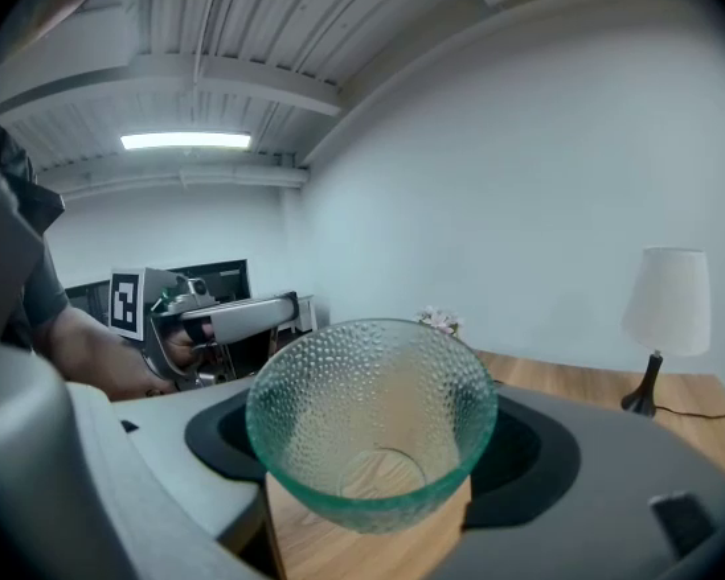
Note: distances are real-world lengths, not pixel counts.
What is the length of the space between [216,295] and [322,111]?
116.46 inches

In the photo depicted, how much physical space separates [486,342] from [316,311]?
2.407 m

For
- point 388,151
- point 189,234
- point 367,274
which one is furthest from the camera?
point 189,234

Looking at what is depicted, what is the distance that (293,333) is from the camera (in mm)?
3229

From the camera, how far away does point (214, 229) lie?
250.8cm

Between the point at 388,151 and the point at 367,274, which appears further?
the point at 367,274

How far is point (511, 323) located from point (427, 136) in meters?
1.299

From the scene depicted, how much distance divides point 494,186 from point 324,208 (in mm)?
1872

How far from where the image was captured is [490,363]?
0.557 metres

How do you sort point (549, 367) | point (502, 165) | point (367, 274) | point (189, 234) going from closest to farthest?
point (549, 367) < point (502, 165) < point (367, 274) < point (189, 234)

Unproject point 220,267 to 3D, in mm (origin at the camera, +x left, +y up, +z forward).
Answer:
(2181, 320, 2718)

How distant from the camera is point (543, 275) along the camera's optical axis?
0.816 m

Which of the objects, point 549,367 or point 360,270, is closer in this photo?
point 549,367

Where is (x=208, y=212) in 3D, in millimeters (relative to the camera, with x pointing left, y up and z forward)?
(2265, 1106, 2411)

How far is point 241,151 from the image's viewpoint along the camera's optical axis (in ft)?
7.609

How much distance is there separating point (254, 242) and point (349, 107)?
231.3 cm

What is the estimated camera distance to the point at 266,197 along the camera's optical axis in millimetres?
2865

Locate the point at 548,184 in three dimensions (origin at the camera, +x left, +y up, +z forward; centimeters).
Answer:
(-89.7, 50.2, 67.0)

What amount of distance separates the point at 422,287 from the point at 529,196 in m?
0.910

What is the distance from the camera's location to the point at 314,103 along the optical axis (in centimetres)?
137.2

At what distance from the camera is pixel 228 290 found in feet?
9.569

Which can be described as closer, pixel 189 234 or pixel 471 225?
pixel 471 225

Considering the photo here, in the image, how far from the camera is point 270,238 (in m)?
2.995
